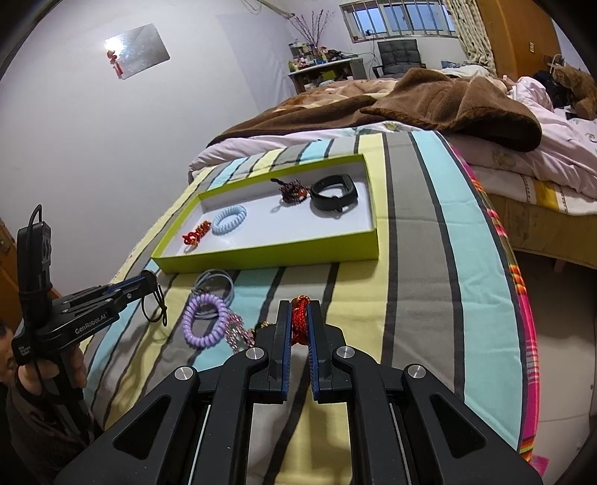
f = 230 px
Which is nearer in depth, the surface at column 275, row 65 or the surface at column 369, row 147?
The surface at column 369, row 147 is closer to the camera.
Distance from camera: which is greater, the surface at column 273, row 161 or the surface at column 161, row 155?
The more distant is the surface at column 161, row 155.
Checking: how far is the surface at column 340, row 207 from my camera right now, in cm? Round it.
Its depth is about 25 cm.
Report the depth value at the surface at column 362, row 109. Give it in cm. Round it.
About 58 cm.
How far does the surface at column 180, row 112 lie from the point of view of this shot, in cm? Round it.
It's roughly 121 cm from the lens.
